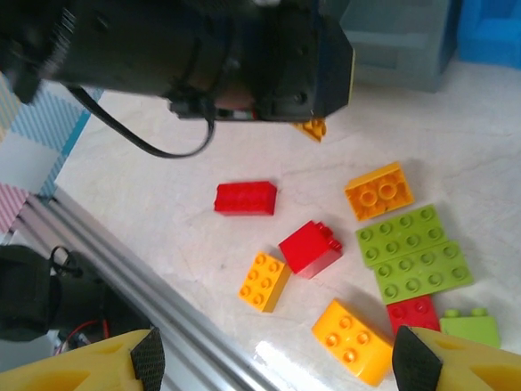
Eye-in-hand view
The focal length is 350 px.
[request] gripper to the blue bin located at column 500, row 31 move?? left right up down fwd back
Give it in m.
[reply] Right 0.155 meters; up 0.080 meters; forward 0.202 meters
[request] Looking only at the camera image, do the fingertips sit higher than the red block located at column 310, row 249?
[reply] Nope
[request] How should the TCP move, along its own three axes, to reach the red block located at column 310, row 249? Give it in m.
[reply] Right 0.029 meters; down 0.081 meters; forward 0.180 meters
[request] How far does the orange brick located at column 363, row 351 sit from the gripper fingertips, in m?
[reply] 0.171 meters
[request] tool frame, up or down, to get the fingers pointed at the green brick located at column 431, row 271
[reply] Down
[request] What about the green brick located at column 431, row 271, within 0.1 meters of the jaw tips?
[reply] Nope
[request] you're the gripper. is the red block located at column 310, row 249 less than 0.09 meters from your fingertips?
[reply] Nope
